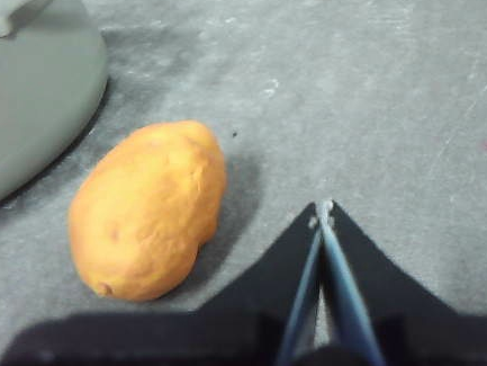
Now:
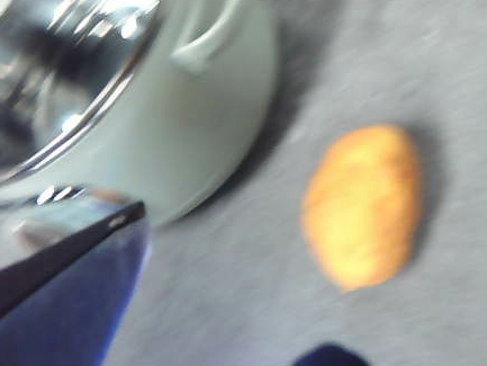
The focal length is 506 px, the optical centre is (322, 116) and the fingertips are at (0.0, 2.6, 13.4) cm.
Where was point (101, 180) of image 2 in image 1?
out of view
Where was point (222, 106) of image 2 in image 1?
[31, 89]
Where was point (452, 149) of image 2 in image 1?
[267, 175]
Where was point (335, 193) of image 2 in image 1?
[121, 165]
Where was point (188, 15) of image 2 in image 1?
out of view
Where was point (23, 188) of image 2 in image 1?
out of view
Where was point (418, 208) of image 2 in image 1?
[217, 208]
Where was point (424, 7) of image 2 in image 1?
[263, 72]
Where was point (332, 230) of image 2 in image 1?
[103, 201]
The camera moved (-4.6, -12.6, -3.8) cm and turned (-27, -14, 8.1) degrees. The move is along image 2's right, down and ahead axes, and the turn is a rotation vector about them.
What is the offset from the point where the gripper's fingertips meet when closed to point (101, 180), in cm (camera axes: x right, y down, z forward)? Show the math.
Match in image 1: out of view, so can't triangulate
Depth by eye ≈ 29.3 cm
Right of the camera = (x - centre x) × depth / focal length = (101 - 322) × 29.3 / 506 = -12.8 cm
Down from the camera = (y - centre y) × depth / focal length = (180 - 116) × 29.3 / 506 = 3.7 cm
Offset = (right, down, depth) - fingertips = (-12.8, 3.7, 29.3) - (0.0, 2.6, 13.4) = (-12.8, 1.1, 15.9) cm
Between the fingers? no
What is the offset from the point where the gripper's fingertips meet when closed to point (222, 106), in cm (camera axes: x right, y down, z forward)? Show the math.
Match in image 1: (31, 89)
Lens distortion: small
With the camera's turn undone = (31, 89) rotated by (27, 14, -8.1) degrees = (137, -122)
Disparity in y = -122 - 106 = -228 px
Pixels from centre = -122 - 116 = -238 px
Depth = (focal length × move down - pixels from centre × move ahead) / disparity = (506 × (-12.6) - (-238) × (-3.8)) / (-228) = (-6375.6 - 904.4) / (-228) = -7280 / (-228) = 31.9 cm
Right of the camera = (x - centre x) × depth / focal length = (222 - 322) × 31.9 / 506 = -6.3 cm
Down from the camera = (y - centre y) × depth / focal length = (106 - 116) × 31.9 / 506 = -0.6 cm
Offset = (right, down, depth) - fingertips = (-6.3, -0.6, 31.9) - (0.0, 2.6, 13.4) = (-6.3, -3.2, 18.5) cm
Between the fingers? no
